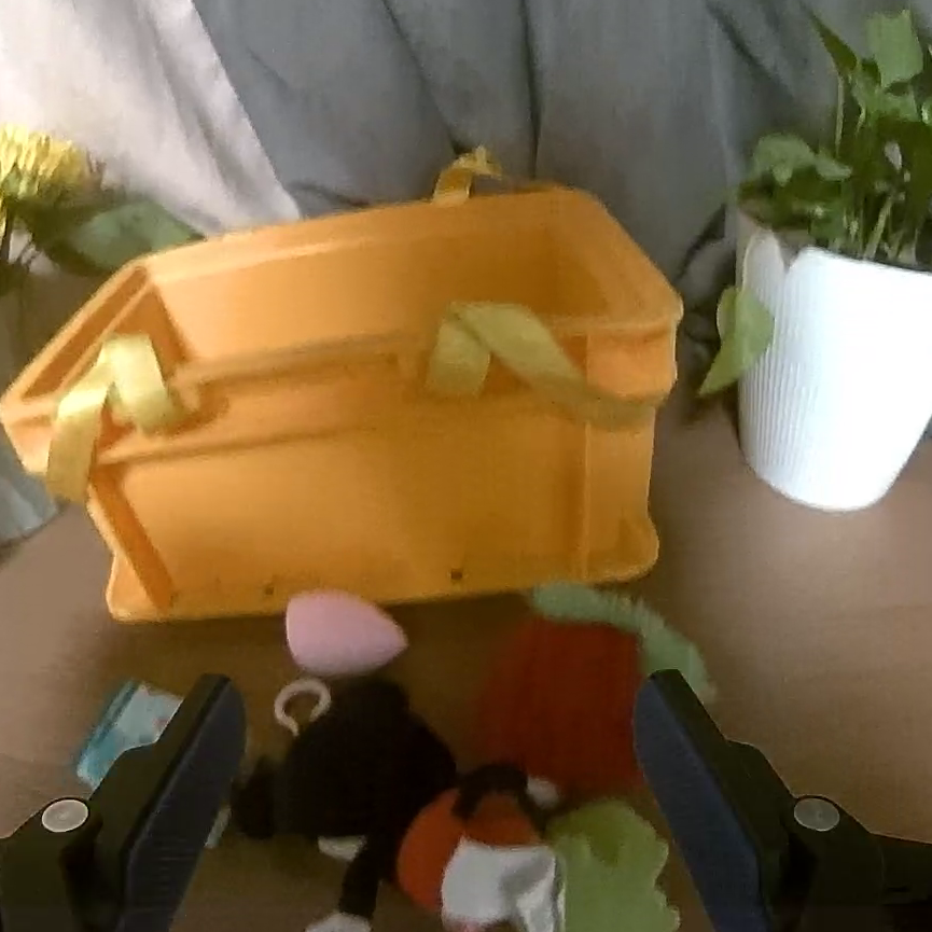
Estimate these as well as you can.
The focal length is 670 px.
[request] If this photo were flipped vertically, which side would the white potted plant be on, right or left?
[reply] right
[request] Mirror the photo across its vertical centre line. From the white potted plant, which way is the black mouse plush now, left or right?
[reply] right
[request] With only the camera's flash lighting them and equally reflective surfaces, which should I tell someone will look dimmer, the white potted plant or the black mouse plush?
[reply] the white potted plant
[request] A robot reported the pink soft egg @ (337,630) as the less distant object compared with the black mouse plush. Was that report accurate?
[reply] no
